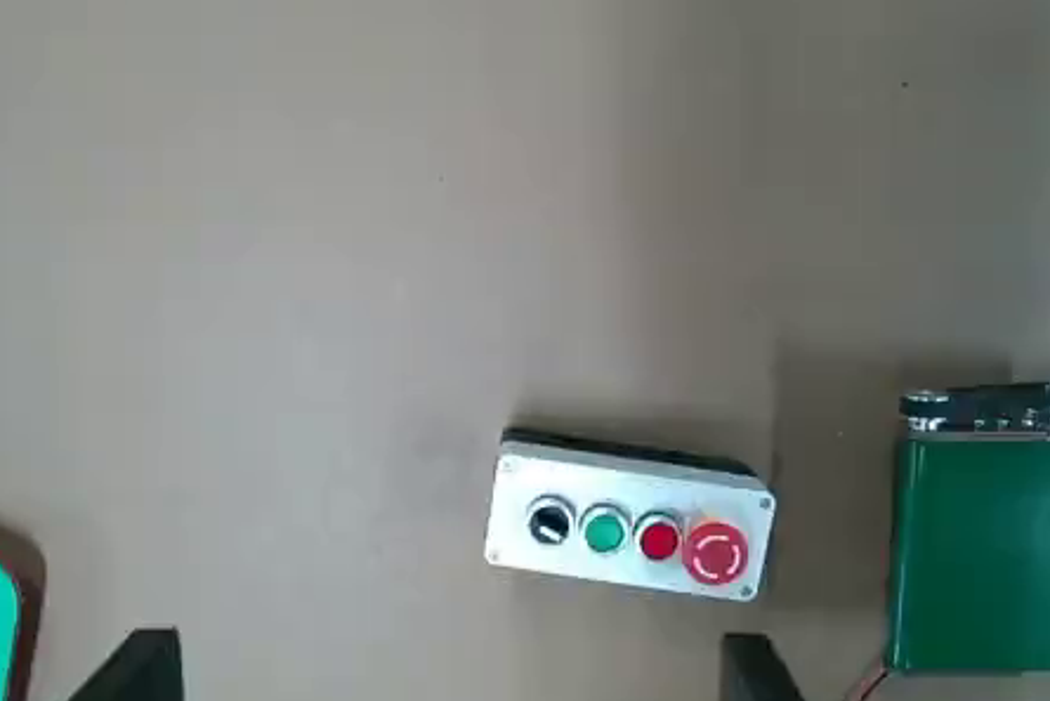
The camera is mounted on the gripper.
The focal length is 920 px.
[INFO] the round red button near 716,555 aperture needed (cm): 4
